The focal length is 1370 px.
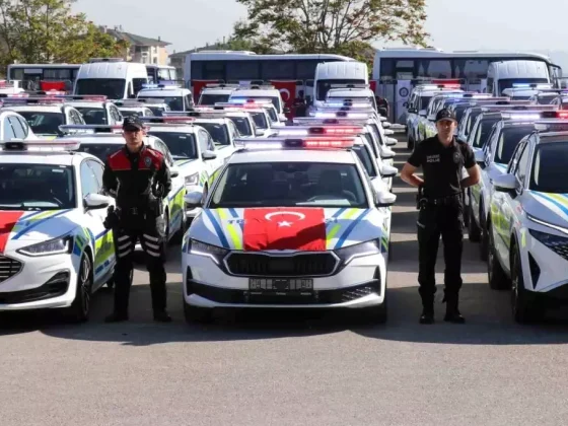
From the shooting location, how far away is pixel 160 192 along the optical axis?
36.8 feet

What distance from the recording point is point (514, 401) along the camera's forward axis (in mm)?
7979

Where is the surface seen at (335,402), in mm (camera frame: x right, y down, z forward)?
(300, 1106, 8005)

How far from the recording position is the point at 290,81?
5947cm

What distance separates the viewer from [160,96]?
1557 inches

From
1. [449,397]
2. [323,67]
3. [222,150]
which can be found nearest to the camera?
[449,397]

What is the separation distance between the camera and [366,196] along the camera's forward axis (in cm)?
1171

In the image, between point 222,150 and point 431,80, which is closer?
point 222,150

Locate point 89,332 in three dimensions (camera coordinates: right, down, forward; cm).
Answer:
(-151, 93, 1068)

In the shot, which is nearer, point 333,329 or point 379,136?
point 333,329

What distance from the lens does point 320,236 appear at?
416 inches

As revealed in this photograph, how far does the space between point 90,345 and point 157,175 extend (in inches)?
67.9

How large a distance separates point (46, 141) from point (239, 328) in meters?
3.16

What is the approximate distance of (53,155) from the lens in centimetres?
1236

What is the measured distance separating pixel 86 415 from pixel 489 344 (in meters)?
3.42

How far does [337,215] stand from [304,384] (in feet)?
9.24

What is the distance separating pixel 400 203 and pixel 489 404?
15.3 metres

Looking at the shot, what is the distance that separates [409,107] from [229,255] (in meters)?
32.4

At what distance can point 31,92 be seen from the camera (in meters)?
44.6

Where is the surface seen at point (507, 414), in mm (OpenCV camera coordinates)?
(1250, 1125, 7640)

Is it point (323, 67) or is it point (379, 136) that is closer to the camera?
point (379, 136)

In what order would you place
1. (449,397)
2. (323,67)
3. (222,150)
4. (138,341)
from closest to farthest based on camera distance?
1. (449,397)
2. (138,341)
3. (222,150)
4. (323,67)

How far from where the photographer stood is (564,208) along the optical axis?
10.6m
